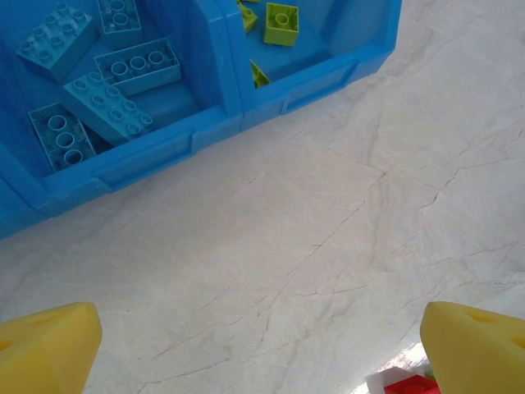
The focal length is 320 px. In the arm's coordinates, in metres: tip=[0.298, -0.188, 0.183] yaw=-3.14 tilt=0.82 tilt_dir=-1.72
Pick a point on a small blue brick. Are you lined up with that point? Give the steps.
Small blue brick: pixel (59, 41)
Where the gripper would land if lowered vertically: (225, 317)
Error right in the picture ≈ -0.147 m
Error up in the picture ≈ 0.218 m
Picture right, in the arm's axes = (cos(yaw), sin(yaw)) = (cos(-3.14), sin(-3.14)) = (-1.000, -0.002)
Picture up, in the arm's axes = (-sin(yaw), cos(yaw)) = (0.002, -1.000)
Move = error right · picture right + error up · picture up = -0.147 · (-1.000, -0.002) + 0.218 · (0.002, -1.000) = (0.147, -0.218) m
Target = tip + move = (0.298, -0.188) + (0.147, -0.218) = (0.445, -0.406) m
Distance to move = √(0.147² + (-0.218)²) = 0.263 m
Lined up (within 0.02 m)? 0.263 ≥ 0.02, so no
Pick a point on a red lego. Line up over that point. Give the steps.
Red lego: pixel (414, 382)
Where the gripper would land if lowered vertically: (225, 317)
Error right in the picture ≈ 0.145 m
Error up in the picture ≈ -0.048 m
Picture right, in the arm's axes = (cos(yaw), sin(yaw)) = (cos(-3.14), sin(-3.14)) = (-1.000, -0.002)
Picture up, in the arm's axes = (-sin(yaw), cos(yaw)) = (0.002, -1.000)
Move = error right · picture right + error up · picture up = 0.145 · (-1.000, -0.002) + (-0.048) · (0.002, -1.000) = (-0.145, 0.048) m
Target = tip + move = (0.298, -0.188) + (-0.145, 0.048) = (0.153, -0.140) m
Distance to move = √((-0.145)² + 0.048²) = 0.153 m
Lined up already (within 0.02 m)? 0.153 ≥ 0.02, so no
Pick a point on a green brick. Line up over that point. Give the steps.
Green brick: pixel (281, 29)
Where the gripper would land if lowered vertically: (225, 317)
Error right in the picture ≈ 0.044 m
Error up in the picture ≈ 0.255 m
Picture right, in the arm's axes = (cos(yaw), sin(yaw)) = (cos(-3.14), sin(-3.14)) = (-1.000, -0.002)
Picture up, in the arm's axes = (-sin(yaw), cos(yaw)) = (0.002, -1.000)
Move = error right · picture right + error up · picture up = 0.044 · (-1.000, -0.002) + 0.255 · (0.002, -1.000) = (-0.043, -0.255) m
Target = tip + move = (0.298, -0.188) + (-0.043, -0.255) = (0.255, -0.443) m
Distance to move = √((-0.043)² + (-0.255)²) = 0.259 m
Lined up already (within 0.02 m)? 0.259 ≥ 0.02, so no
